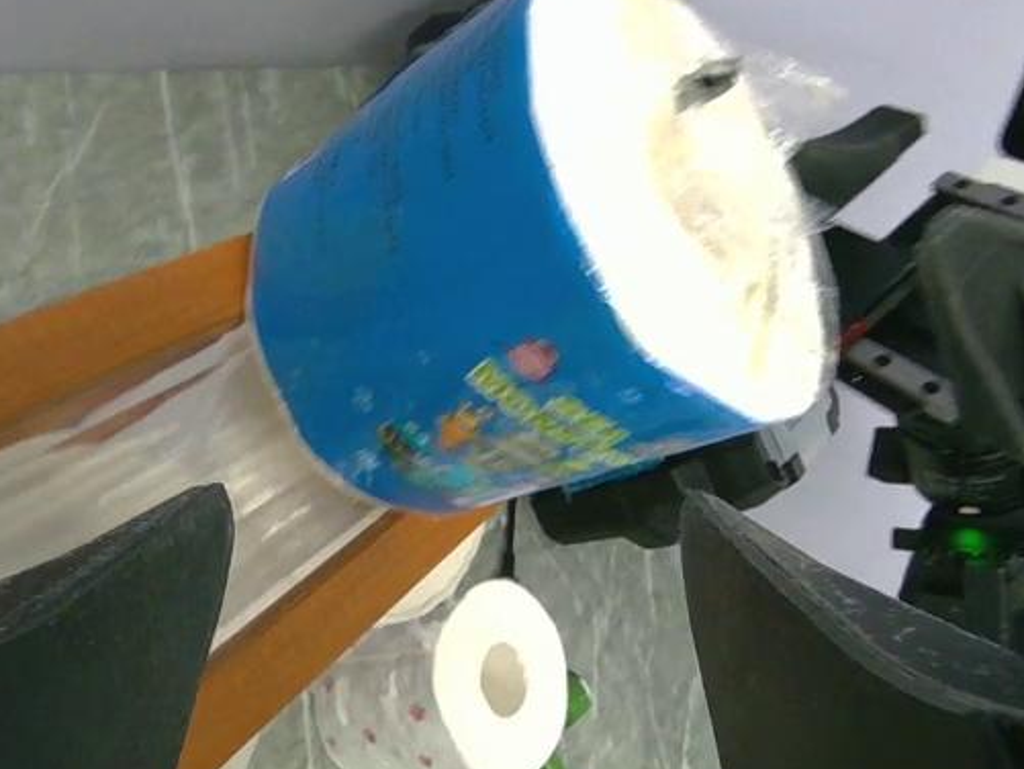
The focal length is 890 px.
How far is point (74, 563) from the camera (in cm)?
10.5
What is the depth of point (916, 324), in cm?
31.0
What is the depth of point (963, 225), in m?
0.213
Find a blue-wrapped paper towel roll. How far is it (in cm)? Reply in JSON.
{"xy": [536, 291], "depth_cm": 16.4}
